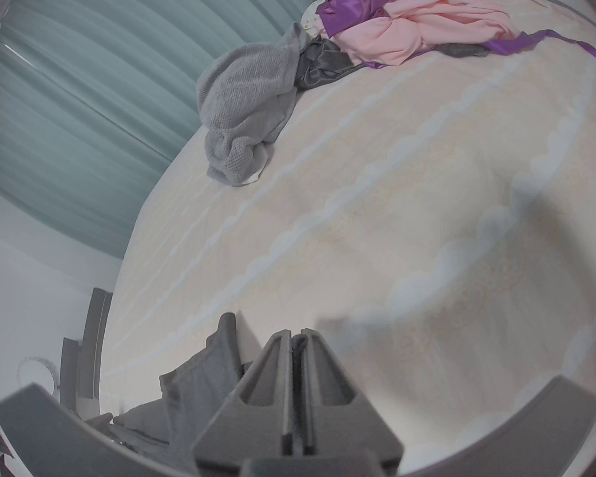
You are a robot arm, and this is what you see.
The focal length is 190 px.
Operator: What's the range from the camera to point column 447, row 324? In millimeters, please. Number only.
Robot: 68
Operator: What's the range from the camera to point column 162, row 330? In millimeters, please. Number only.
Robot: 216
Operator: What's the range from the camera to point column 144, row 382? In millimeters, please. Number only.
Robot: 204
Operator: What's the range from the camera to point column 172, row 299? In millimeters, please. Number only.
Robot: 227
